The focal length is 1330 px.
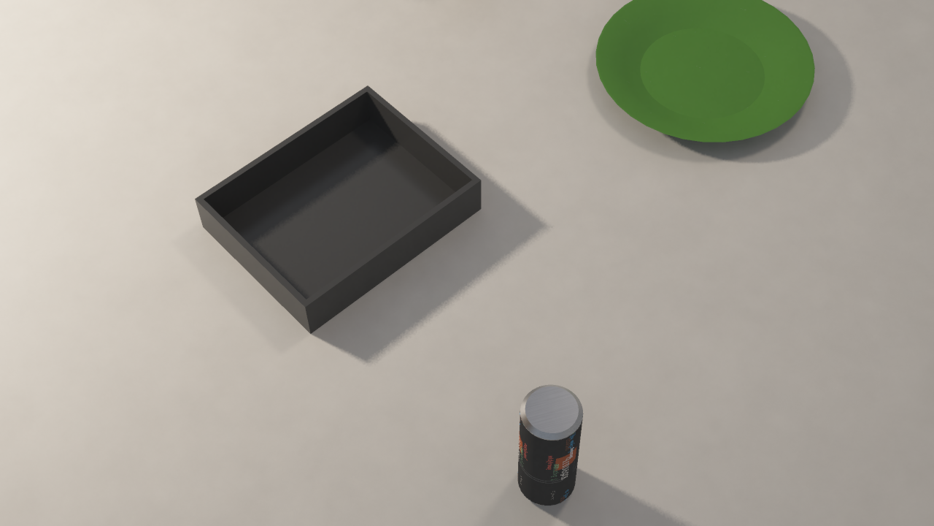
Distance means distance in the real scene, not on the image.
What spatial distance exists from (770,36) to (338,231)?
1.823 feet

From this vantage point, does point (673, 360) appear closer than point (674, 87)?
Yes

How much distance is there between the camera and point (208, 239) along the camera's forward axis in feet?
4.576

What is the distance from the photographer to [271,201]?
1.419 meters

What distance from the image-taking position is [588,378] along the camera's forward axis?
1290 mm

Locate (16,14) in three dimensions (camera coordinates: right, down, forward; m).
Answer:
(-0.541, -0.298, 1.596)

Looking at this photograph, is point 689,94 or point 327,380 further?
point 689,94

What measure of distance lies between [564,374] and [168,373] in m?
0.387

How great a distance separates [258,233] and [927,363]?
2.250 ft

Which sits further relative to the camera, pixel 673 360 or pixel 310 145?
pixel 310 145

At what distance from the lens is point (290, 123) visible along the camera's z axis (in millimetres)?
1487

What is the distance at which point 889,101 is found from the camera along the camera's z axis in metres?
1.494

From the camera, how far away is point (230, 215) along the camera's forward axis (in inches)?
55.45

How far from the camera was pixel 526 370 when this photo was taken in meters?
1.296

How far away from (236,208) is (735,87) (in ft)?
1.882

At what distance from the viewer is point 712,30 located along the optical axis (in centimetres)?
155.7

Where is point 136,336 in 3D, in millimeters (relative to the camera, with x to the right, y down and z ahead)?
(-329, 73, 1325)
